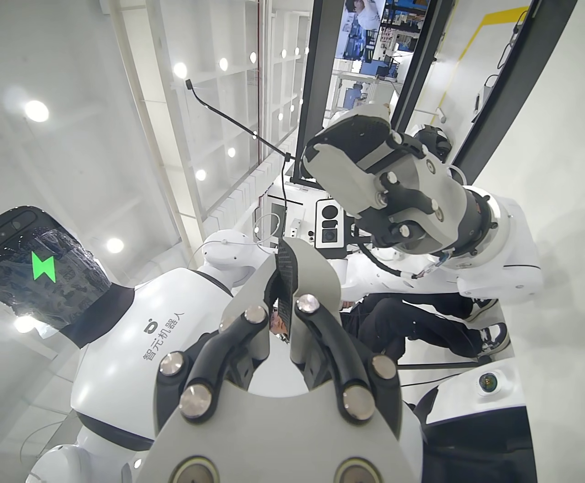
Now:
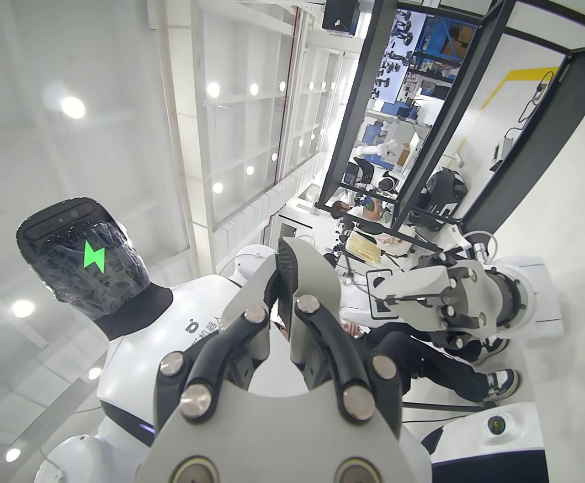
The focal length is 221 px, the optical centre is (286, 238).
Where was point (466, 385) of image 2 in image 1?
[460, 343]
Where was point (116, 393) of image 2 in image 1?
[86, 402]
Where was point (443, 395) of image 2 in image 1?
[439, 354]
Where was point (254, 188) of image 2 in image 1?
[238, 170]
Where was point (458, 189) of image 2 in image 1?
[442, 146]
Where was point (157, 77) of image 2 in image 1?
[118, 64]
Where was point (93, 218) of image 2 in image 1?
[40, 226]
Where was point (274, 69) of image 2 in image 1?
[242, 40]
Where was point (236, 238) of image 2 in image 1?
[227, 224]
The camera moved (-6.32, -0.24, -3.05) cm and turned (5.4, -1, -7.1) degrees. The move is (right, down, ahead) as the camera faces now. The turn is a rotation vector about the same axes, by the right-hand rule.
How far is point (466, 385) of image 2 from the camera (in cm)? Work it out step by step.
Match in image 1: (460, 343)
Lens distortion: too large to triangulate
Depth ≈ 81.4 cm
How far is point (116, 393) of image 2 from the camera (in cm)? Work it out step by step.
Match in image 1: (86, 402)
Lens distortion: too large to triangulate
Depth ≈ 30.6 cm
